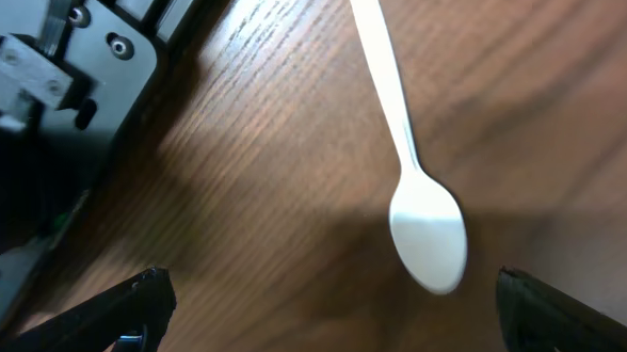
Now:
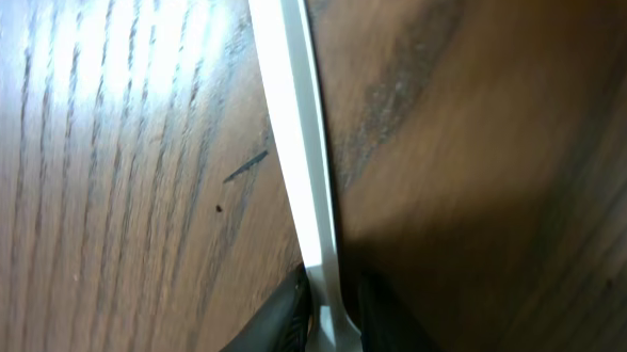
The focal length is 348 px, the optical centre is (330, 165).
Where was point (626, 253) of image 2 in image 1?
[601, 209]
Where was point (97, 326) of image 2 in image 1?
[335, 156]
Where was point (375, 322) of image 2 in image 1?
on the gripper
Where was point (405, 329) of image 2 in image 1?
on the gripper
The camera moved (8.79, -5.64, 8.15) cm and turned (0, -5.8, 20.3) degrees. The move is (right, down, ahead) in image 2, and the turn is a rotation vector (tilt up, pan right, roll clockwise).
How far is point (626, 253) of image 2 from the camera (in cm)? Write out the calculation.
In image 1: (601, 209)
Lens distortion: small
Corrected for the turn = (601, 209) rotated by (0, 5.8, -20.3) degrees = (660, 101)
Shift in y = 101 - 253 = -152 px
Pixels from centre = 101 - 165 = -64 px
Depth = (focal length · move down - pixels from centre · move ahead) / shift = (348 · (-5.64) - (-64) · 8.15) / (-152) = (-1962.72 - (-521.6)) / (-152) = -1441.12 / (-152) = 9.5 cm
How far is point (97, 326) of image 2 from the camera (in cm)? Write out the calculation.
In image 1: (335, 156)
Lens distortion: small
Corrected for the turn = (335, 156) rotated by (0, 5.8, -20.3) degrees = (366, 149)
Shift in x = 366 - 97 = 269 px
Pixels from centre = 366 - 330 = 36 px
Depth = (focal length · move right - pixels from centre · move ahead) / shift = (348 · 8.79 - 36 · 8.15) / 269 = (3058.92 - 293.4) / 269 = 2765.52 / 269 = 10.3 cm
